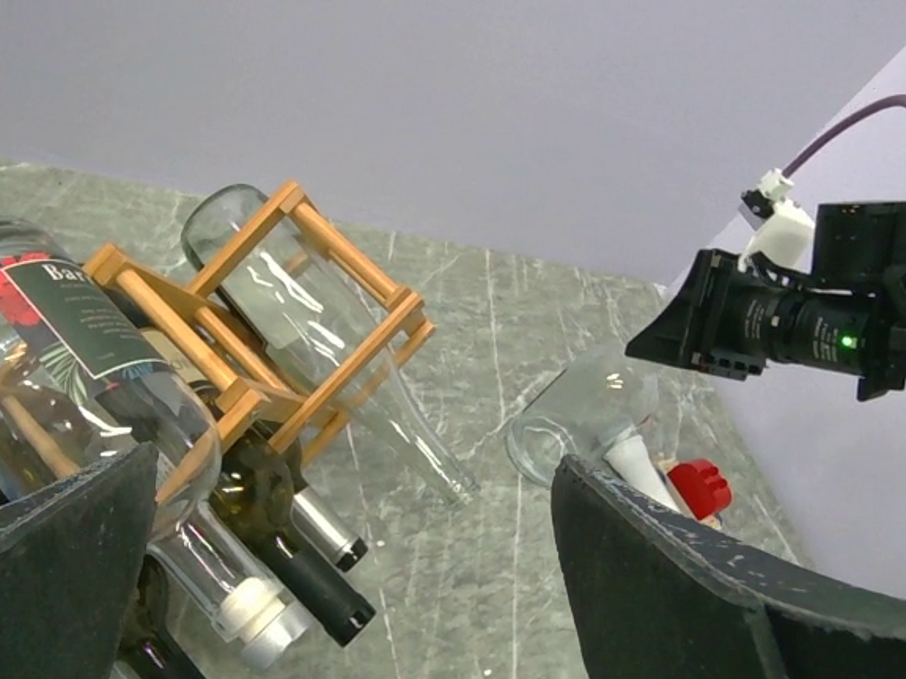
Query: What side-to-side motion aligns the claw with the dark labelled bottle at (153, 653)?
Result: 13.1 cm left
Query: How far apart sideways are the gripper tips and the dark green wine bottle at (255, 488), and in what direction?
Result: 7.0 cm left
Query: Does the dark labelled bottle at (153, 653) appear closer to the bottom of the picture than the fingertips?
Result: yes
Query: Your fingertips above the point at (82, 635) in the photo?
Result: yes
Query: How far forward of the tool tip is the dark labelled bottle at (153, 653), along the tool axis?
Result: 4.8 cm
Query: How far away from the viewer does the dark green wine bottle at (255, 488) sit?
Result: 40.5 cm
